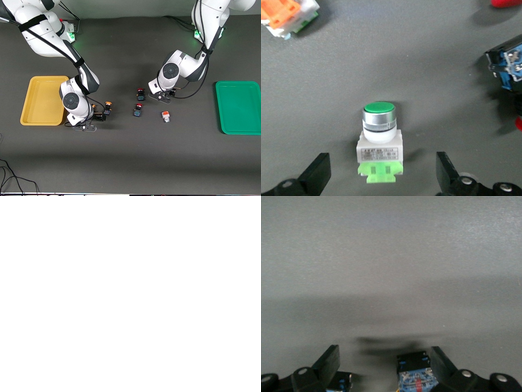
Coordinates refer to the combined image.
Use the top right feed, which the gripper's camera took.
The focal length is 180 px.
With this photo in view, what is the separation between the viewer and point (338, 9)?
14.1cm

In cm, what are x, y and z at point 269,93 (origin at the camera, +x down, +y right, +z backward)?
(-0.4, -10.6, -15.9)

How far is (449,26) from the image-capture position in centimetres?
14.6

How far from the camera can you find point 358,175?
0.183 meters

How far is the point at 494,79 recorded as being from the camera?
158mm

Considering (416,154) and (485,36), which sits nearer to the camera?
(485,36)

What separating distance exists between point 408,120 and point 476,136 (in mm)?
68

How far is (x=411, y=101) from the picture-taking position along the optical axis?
0.163 metres

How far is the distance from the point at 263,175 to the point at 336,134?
0.087 metres

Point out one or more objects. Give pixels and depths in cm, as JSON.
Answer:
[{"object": "green button", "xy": [379, 143], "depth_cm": 14.6}]

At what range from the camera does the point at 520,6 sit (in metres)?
0.142

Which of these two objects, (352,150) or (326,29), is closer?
(326,29)

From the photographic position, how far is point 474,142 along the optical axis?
17.4 centimetres

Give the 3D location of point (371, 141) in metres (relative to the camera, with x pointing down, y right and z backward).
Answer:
(0.035, -0.016, -0.147)

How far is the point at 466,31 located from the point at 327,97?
0.130 metres

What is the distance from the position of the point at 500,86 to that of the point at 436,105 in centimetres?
5.9

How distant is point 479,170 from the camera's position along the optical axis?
18.3cm
